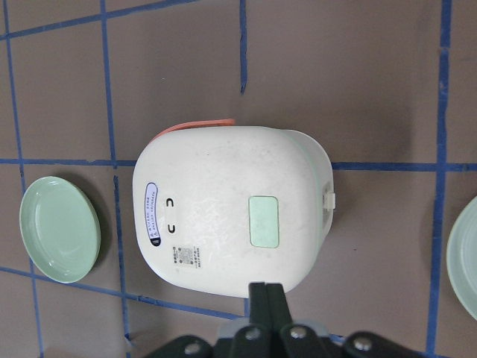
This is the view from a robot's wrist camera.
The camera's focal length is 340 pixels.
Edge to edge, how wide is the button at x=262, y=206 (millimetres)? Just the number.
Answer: 25
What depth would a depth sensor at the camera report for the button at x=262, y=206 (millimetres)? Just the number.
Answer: 292
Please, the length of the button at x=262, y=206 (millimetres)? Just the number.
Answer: 44
